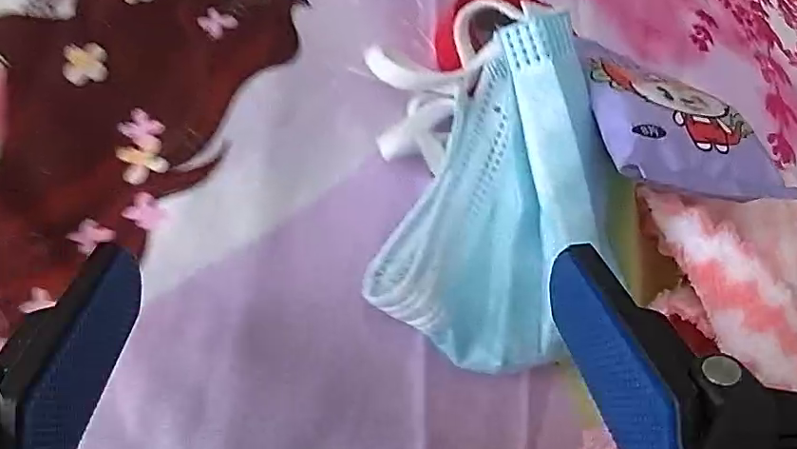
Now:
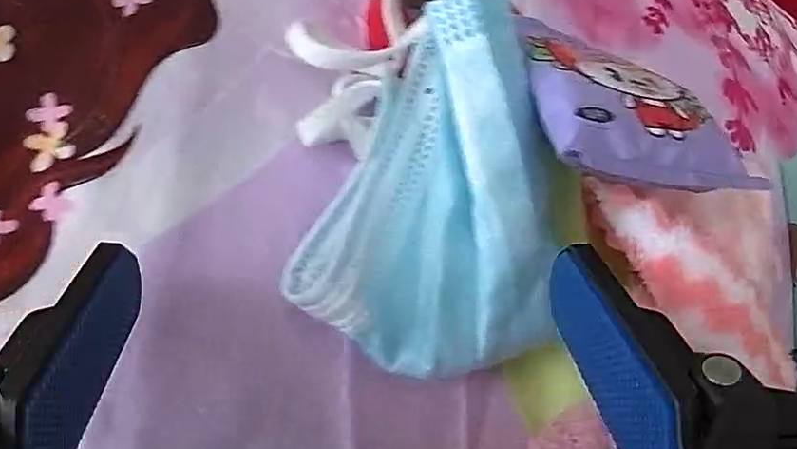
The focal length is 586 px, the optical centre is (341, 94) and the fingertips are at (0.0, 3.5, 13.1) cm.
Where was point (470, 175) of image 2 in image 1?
[538, 187]
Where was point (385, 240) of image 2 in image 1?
[459, 246]
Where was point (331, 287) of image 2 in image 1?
[410, 290]
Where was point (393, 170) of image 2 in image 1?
[466, 182]
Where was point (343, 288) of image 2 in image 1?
[422, 290]
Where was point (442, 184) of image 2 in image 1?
[511, 194]
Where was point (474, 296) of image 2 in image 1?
[540, 298]
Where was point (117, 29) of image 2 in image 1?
[204, 49]
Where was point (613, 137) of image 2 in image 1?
[665, 151]
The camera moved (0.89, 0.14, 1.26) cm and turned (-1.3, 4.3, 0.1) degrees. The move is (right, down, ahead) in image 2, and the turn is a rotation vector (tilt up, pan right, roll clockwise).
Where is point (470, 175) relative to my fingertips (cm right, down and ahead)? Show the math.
In image 1: (538, 187)
Lens distortion: too large to triangulate
Depth ≈ 12.2 cm
Right of the camera = (x − centre x) × depth ÷ focal length = (470 − 341) × 12.2 ÷ 586 = 2.7 cm
Down from the camera = (y − centre y) × depth ÷ focal length = (175 − 94) × 12.2 ÷ 586 = 1.7 cm
Offset = (right, down, depth) − fingertips = (2.7, 1.7, 12.2) − (0.0, 3.5, 13.1) = (2.7, -1.8, -0.9) cm
Between the fingers? no
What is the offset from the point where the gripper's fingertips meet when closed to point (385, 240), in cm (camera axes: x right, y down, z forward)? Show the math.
In image 1: (459, 246)
Lens distortion: too large to triangulate
Depth ≈ 12.5 cm
Right of the camera = (x − centre x) × depth ÷ focal length = (385 − 341) × 12.5 ÷ 586 = 0.9 cm
Down from the camera = (y − centre y) × depth ÷ focal length = (240 − 94) × 12.5 ÷ 586 = 3.1 cm
Offset = (right, down, depth) − fingertips = (0.9, 3.1, 12.5) − (0.0, 3.5, 13.1) = (0.9, -0.4, -0.6) cm
Between the fingers? yes
